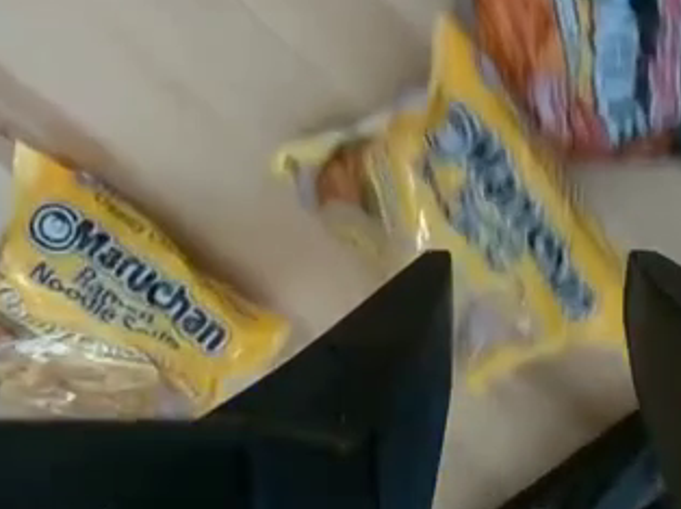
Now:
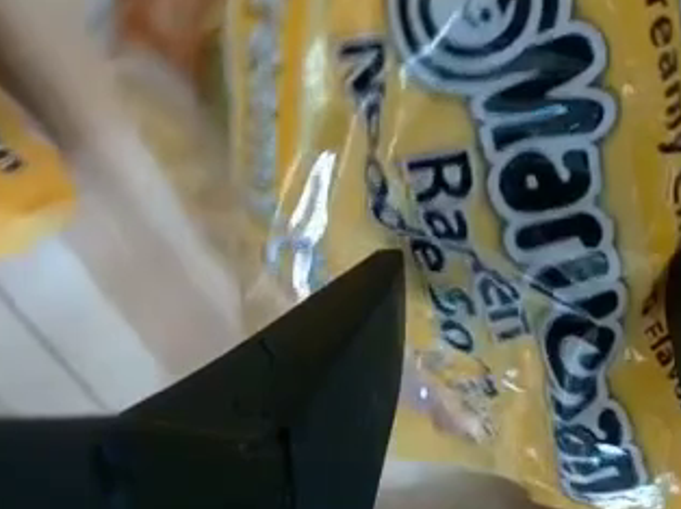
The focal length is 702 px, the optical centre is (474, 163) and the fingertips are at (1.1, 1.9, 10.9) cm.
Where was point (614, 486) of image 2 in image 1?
[586, 305]
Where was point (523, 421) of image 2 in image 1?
[540, 297]
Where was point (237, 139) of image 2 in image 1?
[385, 219]
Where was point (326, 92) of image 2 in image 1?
[413, 181]
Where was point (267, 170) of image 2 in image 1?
[402, 225]
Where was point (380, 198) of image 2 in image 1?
[447, 213]
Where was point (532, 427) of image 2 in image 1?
[544, 297]
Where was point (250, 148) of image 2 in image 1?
[392, 220]
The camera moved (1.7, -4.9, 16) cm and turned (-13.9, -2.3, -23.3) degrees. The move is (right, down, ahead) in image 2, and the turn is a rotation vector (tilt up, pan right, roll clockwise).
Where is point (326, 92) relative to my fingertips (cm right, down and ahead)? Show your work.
Same point in image 1: (413, 181)
Lens distortion: small
Without the rotation = (413, 181) rotated by (13.9, 2.3, 23.3) degrees = (472, -8)
Shift in x = 472 - 326 = 146 px
Pixels from centre = 472 - 474 = -2 px
Depth = (focal length * move right - pixels from centre * move ahead) / shift = (702 * 1.7 - (-2) * 16) / 146 = (1193.4 - (-32)) / 146 = 1225.4 / 146 = 8.4 cm
Right of the camera = (x - centre x) * depth / focal length = (326 - 474) * 8.4 / 702 = -1.8 cm
Down from the camera = (y - centre y) * depth / focal length = (92 - 163) * 8.4 / 702 = -0.8 cm
Offset = (right, down, depth) - fingertips = (-1.8, -0.8, 8.4) - (1.1, 1.9, 10.9) = (-2.9, -2.7, -2.5) cm
Between the fingers? no
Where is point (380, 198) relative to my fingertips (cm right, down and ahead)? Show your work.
Same point in image 1: (447, 213)
Lens distortion: small
Without the rotation = (447, 213) rotated by (13.9, 2.3, 23.3) degrees = (491, 37)
Shift in y = 37 - 198 = -161 px
Pixels from centre = 37 - 163 = -126 px
Depth = (focal length * move down - pixels from centre * move ahead) / shift = (702 * (-4.9) - (-126) * 16) / (-161) = (-3439.8 - (-2016)) / (-161) = -1423.8 / (-161) = 8.8 cm
Right of the camera = (x - centre x) * depth / focal length = (380 - 474) * 8.8 / 702 = -1.2 cm
Down from the camera = (y - centre y) * depth / focal length = (198 - 163) * 8.8 / 702 = 0.4 cm
Offset = (right, down, depth) - fingertips = (-1.2, 0.4, 8.8) - (1.1, 1.9, 10.9) = (-2.3, -1.5, -2.1) cm
Between the fingers? no
